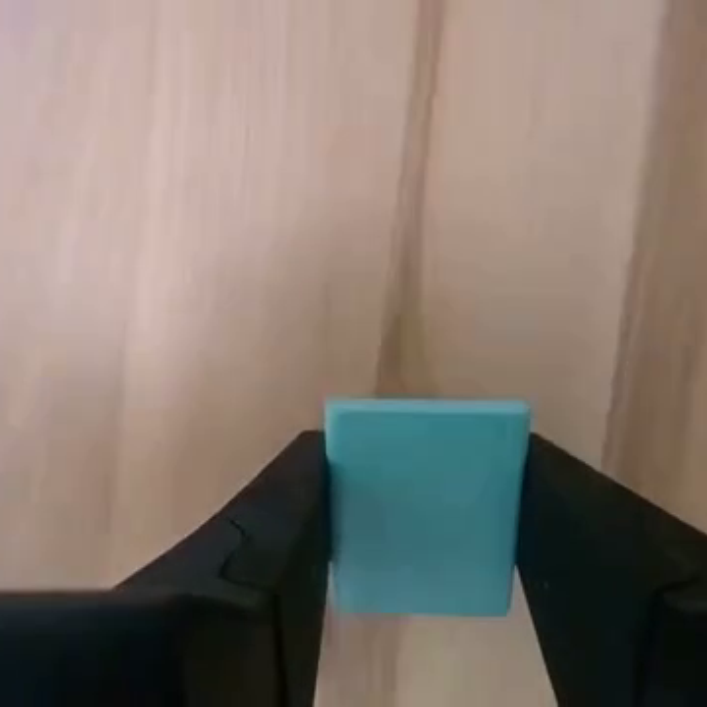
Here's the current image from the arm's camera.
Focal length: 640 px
* **fingertip-to-cyan block distance (centimetres):** 1.6
